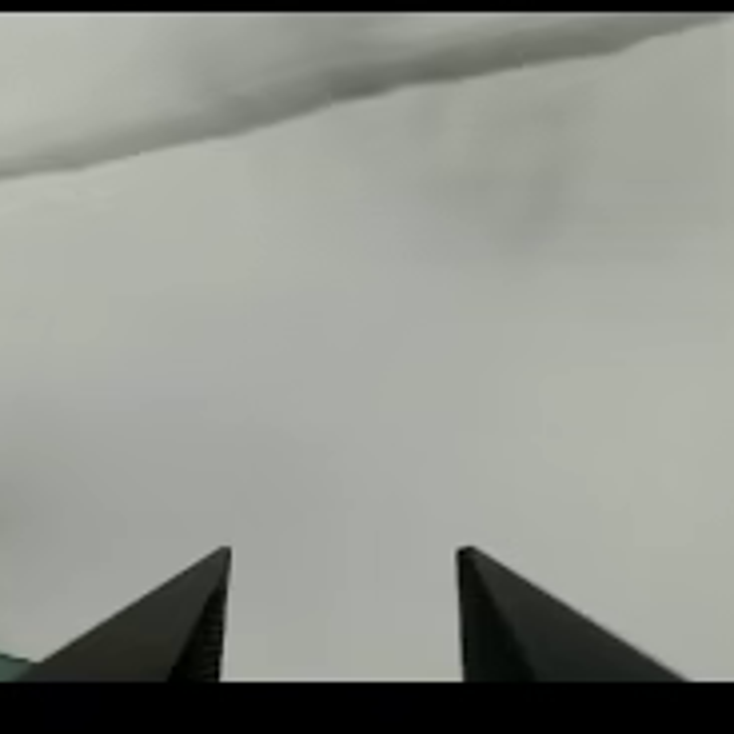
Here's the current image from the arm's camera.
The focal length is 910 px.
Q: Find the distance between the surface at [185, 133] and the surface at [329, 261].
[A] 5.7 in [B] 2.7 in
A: B
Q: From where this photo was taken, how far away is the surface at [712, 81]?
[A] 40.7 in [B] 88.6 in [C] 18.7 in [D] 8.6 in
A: D
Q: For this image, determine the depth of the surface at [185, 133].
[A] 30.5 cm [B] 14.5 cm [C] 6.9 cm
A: A
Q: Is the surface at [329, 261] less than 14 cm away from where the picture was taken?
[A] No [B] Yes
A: A
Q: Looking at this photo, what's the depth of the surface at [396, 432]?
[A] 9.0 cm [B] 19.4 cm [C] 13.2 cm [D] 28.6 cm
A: D
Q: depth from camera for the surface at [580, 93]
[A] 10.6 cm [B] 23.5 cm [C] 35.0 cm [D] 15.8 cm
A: B
